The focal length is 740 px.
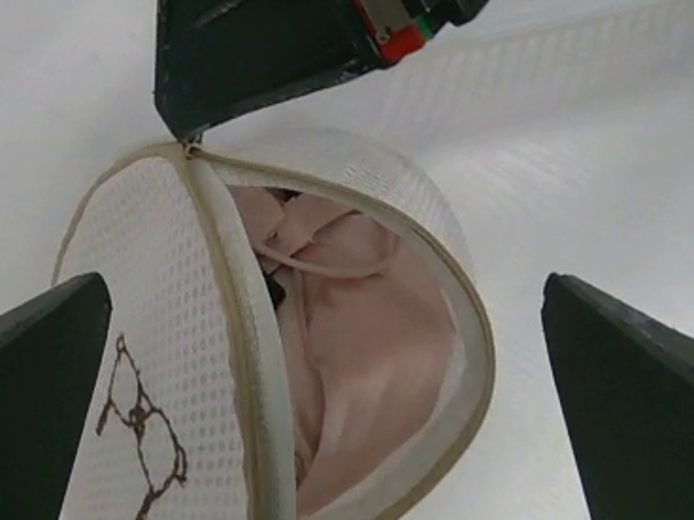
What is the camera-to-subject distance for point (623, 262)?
1.249ft

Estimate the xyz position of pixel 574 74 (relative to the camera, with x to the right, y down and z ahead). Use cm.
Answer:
(12.1, -9.9, 39.3)

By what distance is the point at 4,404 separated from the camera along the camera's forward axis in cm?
10.4

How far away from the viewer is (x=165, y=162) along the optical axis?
20.8 cm

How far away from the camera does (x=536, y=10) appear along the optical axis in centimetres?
28.7

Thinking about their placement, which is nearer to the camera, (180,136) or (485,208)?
(180,136)

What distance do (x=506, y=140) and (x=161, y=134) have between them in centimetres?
18.5

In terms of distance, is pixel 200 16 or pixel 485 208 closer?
pixel 200 16

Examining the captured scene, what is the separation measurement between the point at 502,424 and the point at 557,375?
23.8 centimetres

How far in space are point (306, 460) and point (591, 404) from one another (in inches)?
6.47

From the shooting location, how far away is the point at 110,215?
23.7 cm

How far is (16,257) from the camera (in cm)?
38.9

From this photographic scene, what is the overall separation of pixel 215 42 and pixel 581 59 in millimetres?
285

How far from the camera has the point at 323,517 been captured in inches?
10.23

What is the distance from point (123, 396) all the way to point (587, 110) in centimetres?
28.0

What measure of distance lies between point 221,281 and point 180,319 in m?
0.024

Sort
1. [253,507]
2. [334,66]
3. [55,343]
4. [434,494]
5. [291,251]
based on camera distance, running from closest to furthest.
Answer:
[55,343]
[334,66]
[253,507]
[291,251]
[434,494]

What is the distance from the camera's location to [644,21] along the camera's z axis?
15.53 inches

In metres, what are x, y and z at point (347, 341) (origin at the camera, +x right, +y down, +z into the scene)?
(-0.001, 0.031, 0.279)

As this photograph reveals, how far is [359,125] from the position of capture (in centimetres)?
39.0

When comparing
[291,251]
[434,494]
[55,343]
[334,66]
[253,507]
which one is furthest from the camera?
[434,494]

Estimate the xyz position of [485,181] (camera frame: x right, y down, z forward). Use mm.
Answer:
(71, -41, 387)
